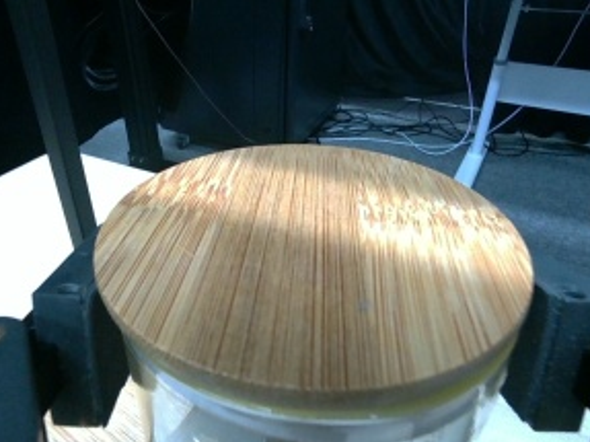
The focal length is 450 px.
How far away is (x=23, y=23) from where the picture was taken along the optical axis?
0.498 feet

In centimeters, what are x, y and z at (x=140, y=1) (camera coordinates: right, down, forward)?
(-49.2, -70.3, 137.1)

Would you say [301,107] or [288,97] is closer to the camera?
[288,97]

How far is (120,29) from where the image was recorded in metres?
1.326

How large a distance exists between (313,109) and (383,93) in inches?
19.16

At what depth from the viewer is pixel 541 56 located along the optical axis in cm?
166.4

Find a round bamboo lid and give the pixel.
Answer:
[313,264]

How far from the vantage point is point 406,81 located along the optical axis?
2070mm

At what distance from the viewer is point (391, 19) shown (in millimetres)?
1895

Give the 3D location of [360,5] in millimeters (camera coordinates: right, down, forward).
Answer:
(283, -941, 1950)

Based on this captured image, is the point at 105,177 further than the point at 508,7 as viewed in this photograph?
No

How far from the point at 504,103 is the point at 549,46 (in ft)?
0.786

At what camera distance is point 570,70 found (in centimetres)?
158.2

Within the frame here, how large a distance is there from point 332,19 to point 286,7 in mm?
335

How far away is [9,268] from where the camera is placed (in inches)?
12.42

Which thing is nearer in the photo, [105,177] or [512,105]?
[105,177]

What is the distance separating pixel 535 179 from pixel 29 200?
177.3 cm

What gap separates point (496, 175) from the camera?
1754 millimetres
